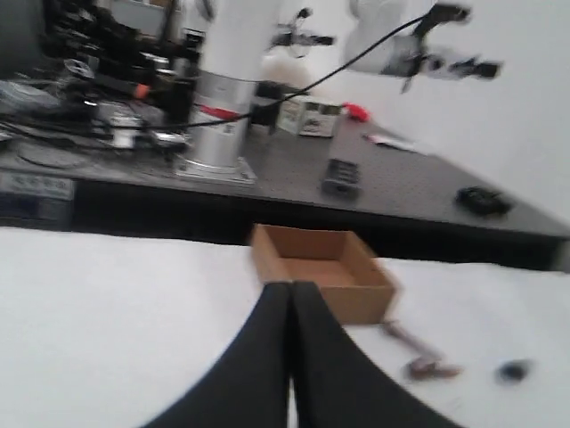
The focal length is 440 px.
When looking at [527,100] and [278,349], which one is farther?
[527,100]

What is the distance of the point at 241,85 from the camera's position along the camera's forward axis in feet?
2.176

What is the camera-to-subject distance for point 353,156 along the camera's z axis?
1.115m

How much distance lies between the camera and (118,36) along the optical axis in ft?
3.216

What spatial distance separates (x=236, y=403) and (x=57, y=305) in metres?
0.458

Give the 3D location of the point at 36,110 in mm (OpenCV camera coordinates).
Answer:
(-434, -147, 772)

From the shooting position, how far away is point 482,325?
0.578 meters

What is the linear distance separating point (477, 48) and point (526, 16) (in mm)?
182

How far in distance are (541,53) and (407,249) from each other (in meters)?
0.700

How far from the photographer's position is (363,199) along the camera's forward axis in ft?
2.549

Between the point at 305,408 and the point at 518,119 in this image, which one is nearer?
the point at 305,408

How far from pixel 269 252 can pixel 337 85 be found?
1.780 metres

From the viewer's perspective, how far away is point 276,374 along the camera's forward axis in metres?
0.074

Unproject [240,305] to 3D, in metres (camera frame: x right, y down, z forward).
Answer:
(-0.053, 0.128, 0.511)

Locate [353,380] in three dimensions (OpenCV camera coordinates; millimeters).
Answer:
(11, 30, 72)

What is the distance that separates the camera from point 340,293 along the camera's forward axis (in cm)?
46.9

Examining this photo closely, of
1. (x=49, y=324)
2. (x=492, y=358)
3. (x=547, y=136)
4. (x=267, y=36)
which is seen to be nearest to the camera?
(x=49, y=324)

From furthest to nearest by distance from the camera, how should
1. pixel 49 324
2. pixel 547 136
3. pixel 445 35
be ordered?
pixel 445 35
pixel 547 136
pixel 49 324

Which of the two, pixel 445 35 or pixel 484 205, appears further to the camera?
pixel 445 35

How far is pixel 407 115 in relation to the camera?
1.677 m

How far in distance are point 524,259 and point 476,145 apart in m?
0.549

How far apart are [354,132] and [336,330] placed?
1.427 m

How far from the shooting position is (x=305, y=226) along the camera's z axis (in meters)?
0.691
